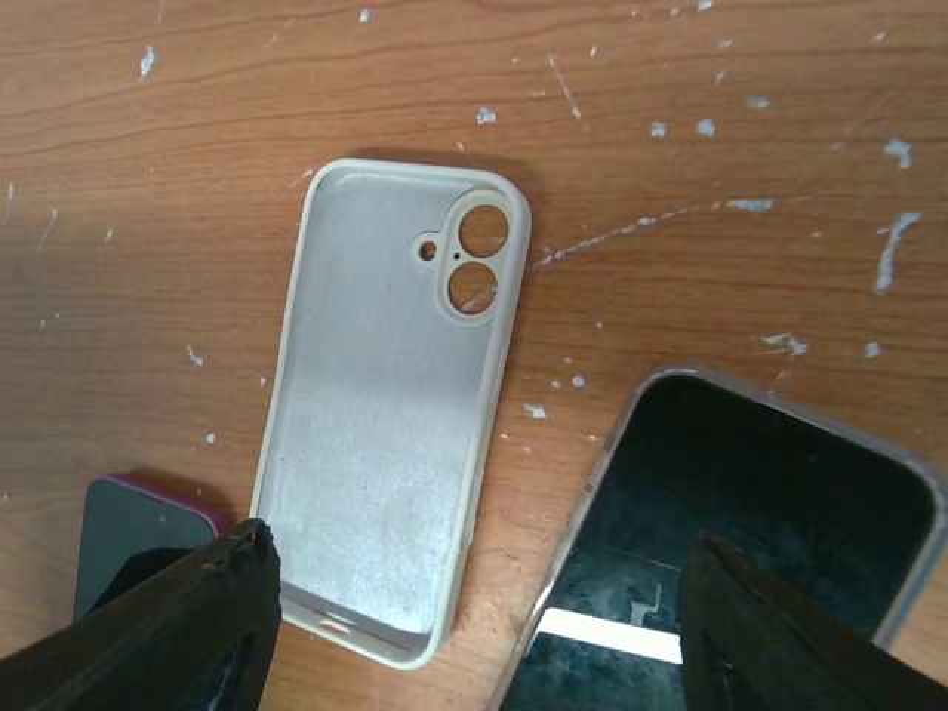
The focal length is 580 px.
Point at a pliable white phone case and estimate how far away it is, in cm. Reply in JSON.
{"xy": [366, 489], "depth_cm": 19.3}
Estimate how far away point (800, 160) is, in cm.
14.8
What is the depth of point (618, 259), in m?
0.165
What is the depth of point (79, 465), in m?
0.243
